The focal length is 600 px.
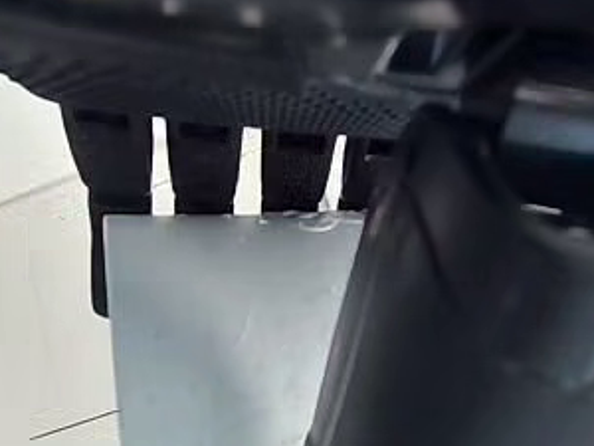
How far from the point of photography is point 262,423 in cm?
11.2

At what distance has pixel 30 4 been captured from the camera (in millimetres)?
55

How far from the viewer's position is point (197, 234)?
110mm

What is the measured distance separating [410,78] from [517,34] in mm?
11

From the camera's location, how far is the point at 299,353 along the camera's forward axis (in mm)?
115

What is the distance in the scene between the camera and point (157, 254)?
109 mm

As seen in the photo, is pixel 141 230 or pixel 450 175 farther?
pixel 141 230

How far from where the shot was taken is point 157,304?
0.108 m

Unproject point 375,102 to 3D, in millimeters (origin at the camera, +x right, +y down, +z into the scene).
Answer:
(9, -14, 72)

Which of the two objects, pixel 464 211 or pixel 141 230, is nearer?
pixel 464 211

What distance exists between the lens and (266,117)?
0.288ft

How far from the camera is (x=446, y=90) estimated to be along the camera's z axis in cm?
6.1

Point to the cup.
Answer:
(212, 391)

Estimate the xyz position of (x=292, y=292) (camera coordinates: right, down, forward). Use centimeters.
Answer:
(-0.1, 1.3, 11.3)

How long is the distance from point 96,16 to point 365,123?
0.136ft

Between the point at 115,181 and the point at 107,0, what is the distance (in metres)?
0.065
